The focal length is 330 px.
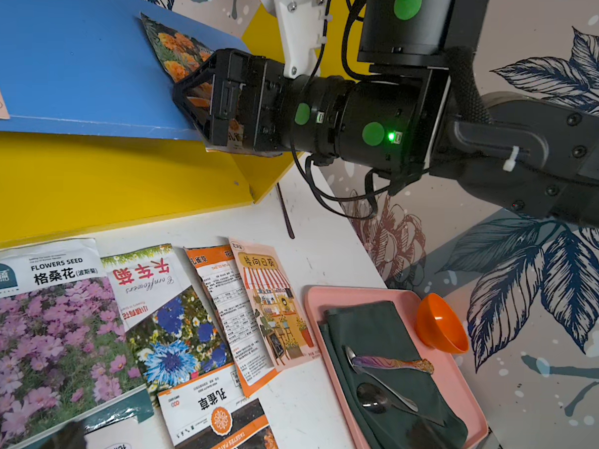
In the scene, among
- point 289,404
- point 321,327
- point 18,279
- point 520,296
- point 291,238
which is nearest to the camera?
point 18,279

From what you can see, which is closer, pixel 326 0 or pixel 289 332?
pixel 326 0

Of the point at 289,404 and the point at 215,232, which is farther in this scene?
the point at 215,232

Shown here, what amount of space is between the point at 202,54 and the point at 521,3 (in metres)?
0.605

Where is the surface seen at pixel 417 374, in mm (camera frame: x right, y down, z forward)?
(196, 244, 601)

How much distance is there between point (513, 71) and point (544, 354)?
1.554 ft

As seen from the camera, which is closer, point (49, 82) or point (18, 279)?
point (49, 82)

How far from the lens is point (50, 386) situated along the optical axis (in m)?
0.223

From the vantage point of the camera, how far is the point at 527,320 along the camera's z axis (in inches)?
26.04

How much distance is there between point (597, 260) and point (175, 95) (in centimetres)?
68.1

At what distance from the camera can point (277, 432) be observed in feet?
1.157

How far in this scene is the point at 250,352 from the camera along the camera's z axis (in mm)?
378

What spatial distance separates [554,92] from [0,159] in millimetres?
813

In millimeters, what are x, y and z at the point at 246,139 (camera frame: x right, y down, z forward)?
(-46, -64, 273)

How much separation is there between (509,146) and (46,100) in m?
0.284

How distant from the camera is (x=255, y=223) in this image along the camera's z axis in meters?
0.538

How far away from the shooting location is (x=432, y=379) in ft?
2.056

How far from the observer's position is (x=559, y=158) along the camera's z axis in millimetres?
208

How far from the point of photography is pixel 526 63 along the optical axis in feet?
2.219

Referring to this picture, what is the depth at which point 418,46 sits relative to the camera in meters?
0.219

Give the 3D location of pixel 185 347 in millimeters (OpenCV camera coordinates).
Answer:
(-120, 120, 326)

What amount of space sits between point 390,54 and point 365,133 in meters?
0.046

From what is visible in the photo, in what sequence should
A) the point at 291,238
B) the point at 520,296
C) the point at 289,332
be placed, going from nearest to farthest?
the point at 289,332 < the point at 291,238 < the point at 520,296
